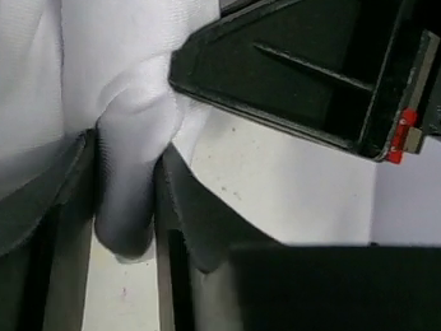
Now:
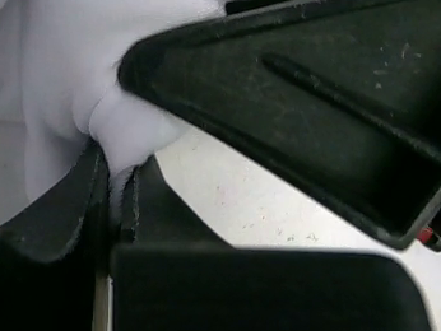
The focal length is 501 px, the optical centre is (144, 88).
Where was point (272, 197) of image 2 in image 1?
[214, 142]
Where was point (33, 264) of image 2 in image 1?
on the gripper
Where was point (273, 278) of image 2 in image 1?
on the gripper
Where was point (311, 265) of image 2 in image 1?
on the gripper
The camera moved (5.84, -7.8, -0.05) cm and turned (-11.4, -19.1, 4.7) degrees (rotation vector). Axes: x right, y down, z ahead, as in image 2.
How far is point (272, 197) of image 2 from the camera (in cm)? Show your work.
Match in image 1: (214, 142)
Lens distortion: small
Corrected for the turn = (214, 142) rotated by (11.4, 19.1, -4.7) degrees = (401, 27)
Disparity in y = 27 - 197 = -170 px
Pixels from centre = 27 - 88 = -61 px
Depth = (focal length × move down - pixels from centre × move ahead) / disparity = (501 × (-7.8) - (-61) × (-0.05)) / (-170) = (-3907.8 - 3.05) / (-170) = -3910.85 / (-170) = 23.0 cm
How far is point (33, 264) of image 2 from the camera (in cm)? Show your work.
Match in image 1: it moves with the camera, so can't triangulate
Estimated depth ≈ 4.1 cm
